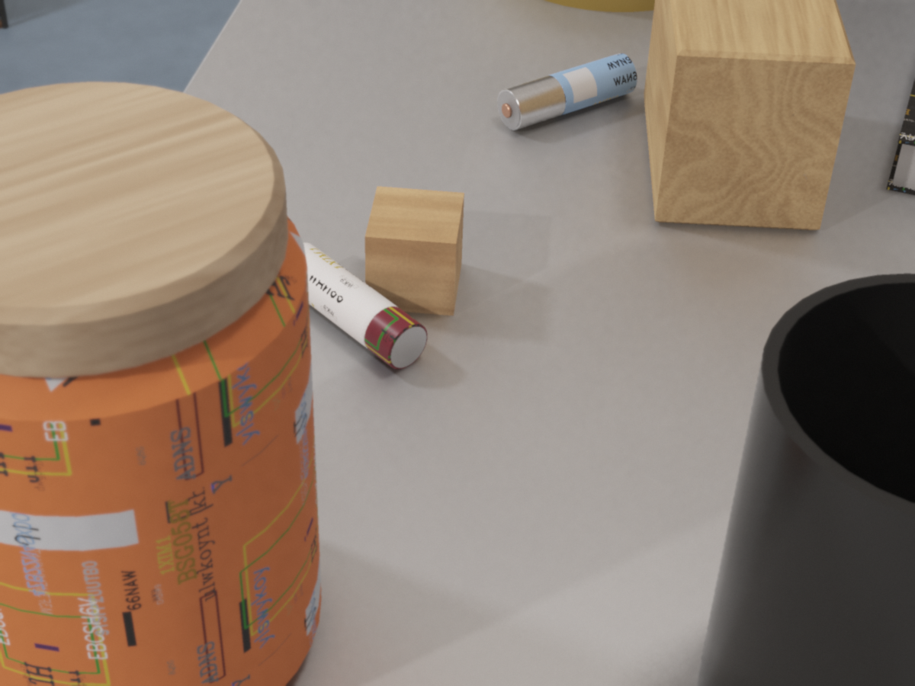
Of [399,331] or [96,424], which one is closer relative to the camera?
[96,424]

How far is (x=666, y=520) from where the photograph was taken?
38.1 centimetres

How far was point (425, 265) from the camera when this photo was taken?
431mm

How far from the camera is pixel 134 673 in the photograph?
0.980 ft

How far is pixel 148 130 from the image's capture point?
289 millimetres

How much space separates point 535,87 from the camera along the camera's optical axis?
51.6 centimetres

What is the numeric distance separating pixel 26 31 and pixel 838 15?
1.700 meters

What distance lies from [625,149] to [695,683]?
223 mm

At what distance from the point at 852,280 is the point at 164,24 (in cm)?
181.9

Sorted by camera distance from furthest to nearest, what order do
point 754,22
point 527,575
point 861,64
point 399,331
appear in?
point 861,64
point 754,22
point 399,331
point 527,575

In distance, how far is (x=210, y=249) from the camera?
10.25 inches

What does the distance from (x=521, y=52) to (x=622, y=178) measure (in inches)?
3.48

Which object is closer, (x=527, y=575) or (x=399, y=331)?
(x=527, y=575)

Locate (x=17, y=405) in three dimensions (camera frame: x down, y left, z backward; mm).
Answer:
(10, 74, -256)

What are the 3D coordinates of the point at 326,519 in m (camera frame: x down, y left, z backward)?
(0.044, 0.032, -0.378)

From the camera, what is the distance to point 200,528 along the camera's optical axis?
11.10 inches

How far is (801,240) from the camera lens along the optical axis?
47.6 centimetres
